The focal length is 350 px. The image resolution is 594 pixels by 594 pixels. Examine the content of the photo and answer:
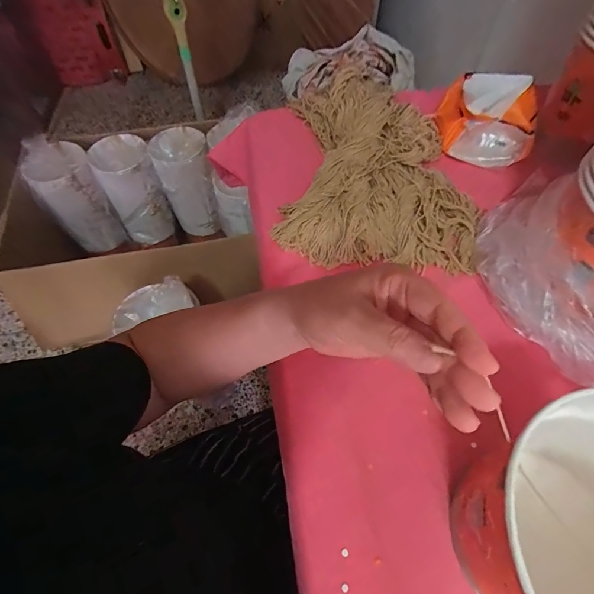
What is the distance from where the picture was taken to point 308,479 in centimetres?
32.1

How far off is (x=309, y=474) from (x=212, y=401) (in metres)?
0.833

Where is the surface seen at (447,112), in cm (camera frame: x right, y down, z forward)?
(24.2, -29.7, 56.9)

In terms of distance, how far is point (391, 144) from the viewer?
0.475m

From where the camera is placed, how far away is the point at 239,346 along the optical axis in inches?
11.33

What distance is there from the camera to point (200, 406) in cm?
108.0

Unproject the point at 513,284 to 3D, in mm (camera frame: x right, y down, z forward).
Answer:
(221, -13, 362)

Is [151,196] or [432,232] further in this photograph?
[151,196]

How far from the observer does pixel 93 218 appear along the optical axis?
1.104 meters

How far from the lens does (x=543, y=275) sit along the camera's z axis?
0.343 metres

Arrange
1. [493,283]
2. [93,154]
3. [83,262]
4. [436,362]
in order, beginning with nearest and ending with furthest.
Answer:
[436,362], [493,283], [83,262], [93,154]

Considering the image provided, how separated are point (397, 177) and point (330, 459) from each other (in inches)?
13.06

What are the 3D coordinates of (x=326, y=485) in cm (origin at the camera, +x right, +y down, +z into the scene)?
(2.6, 16.8, 31.6)

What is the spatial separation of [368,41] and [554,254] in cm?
99.1

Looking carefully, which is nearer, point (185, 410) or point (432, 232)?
point (432, 232)

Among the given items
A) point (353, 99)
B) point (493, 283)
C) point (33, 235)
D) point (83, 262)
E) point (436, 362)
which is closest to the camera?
point (436, 362)

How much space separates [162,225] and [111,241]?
0.584ft

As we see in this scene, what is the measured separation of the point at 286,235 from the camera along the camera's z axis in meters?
0.436

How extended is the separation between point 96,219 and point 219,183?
0.479 meters

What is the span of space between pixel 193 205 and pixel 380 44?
73.2 centimetres

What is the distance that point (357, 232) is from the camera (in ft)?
1.337

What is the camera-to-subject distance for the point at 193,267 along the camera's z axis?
0.881 m
